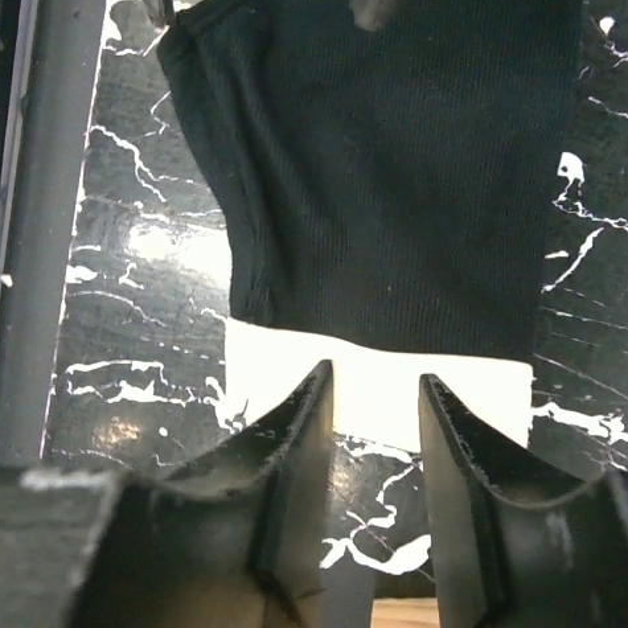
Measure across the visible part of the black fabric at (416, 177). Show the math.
Real size ≈ 13.6 cm
Endpoints: (205, 177), (554, 177)
Apparent size = 554 − 205 = 349 px
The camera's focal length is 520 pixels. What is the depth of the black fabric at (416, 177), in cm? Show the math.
Distance = focal length × real size / apparent size = 520 × 13.6 / 349 = 20.3 cm
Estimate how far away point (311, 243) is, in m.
0.197
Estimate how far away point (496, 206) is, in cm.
19.9
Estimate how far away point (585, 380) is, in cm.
21.7
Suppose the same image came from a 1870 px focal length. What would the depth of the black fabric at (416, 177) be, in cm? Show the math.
Distance = focal length × real size / apparent size = 1870 × 13.6 / 349 = 72.9 cm
